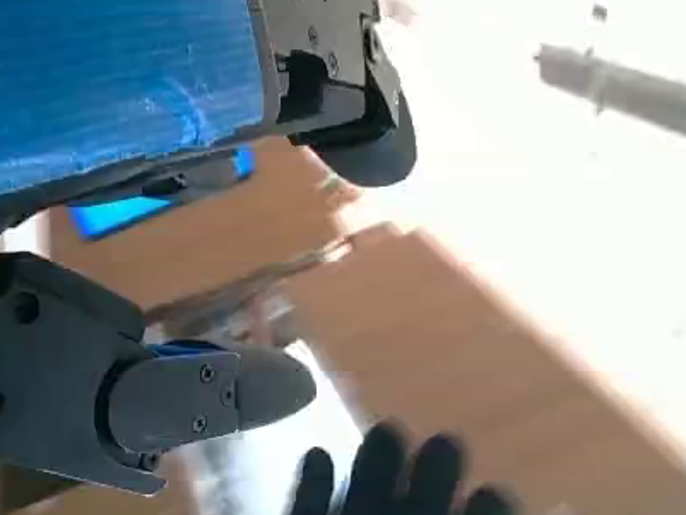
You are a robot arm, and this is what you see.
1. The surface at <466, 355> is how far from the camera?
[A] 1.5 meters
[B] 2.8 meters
[B] 2.8 meters
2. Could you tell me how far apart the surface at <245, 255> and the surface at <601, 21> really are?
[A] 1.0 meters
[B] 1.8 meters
[B] 1.8 meters
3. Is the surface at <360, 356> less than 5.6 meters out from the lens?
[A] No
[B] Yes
[B] Yes
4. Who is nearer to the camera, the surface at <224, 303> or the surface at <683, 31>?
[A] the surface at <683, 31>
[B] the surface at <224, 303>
[A] the surface at <683, 31>
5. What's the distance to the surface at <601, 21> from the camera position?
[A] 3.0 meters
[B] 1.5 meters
[A] 3.0 meters
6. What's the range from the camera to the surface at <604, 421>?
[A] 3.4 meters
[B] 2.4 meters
[B] 2.4 meters
